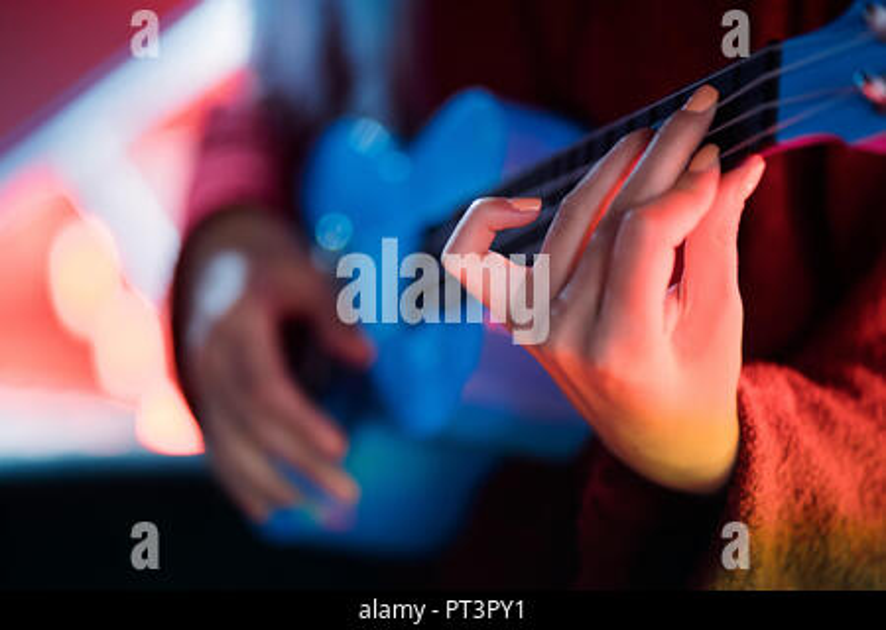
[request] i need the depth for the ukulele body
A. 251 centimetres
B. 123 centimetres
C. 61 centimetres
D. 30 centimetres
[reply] C
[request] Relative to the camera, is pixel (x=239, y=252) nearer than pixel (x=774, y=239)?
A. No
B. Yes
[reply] A
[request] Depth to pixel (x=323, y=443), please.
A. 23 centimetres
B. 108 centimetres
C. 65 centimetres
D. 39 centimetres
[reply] C
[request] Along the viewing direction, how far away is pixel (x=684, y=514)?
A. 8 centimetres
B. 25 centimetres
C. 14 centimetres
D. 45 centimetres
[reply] D
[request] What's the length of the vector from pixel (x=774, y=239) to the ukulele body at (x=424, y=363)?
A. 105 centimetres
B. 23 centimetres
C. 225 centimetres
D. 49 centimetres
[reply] B
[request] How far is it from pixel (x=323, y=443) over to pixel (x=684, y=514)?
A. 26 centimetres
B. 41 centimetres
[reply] A
